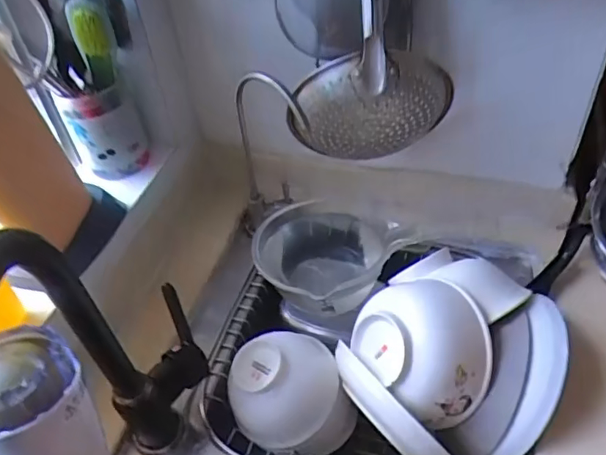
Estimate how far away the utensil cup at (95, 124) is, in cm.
66.9
